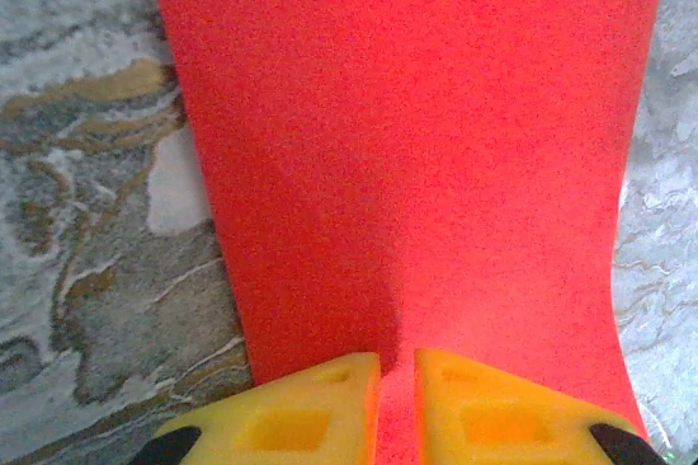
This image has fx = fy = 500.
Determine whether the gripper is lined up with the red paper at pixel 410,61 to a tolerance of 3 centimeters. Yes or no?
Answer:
No.
